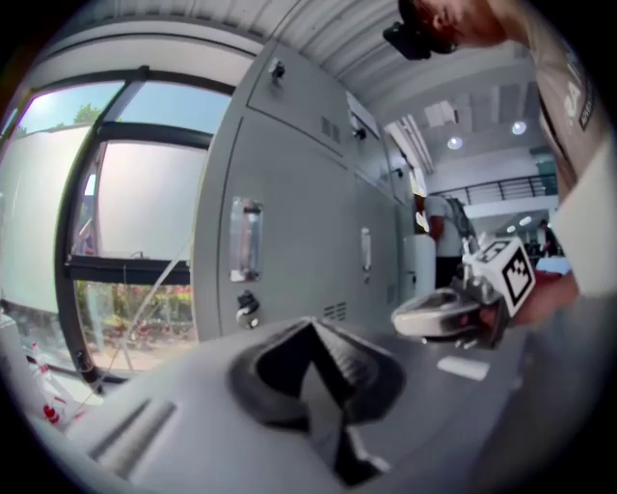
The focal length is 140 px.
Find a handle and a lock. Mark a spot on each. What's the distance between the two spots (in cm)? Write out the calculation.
Handle: at (245, 239), depth ≈ 18.0 cm
Lock: at (248, 306), depth ≈ 15.2 cm
Offset in the image plane ≈ 7.8 cm
Depth offset = 18.0 - 15.2 = 2.8 cm
Distance = √(offset in the image plane² + depth offset²) = √(7.8² + 2.8²) = 8.3 cm
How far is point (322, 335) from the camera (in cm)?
8.9
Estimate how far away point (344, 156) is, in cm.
33.4
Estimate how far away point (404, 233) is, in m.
0.578
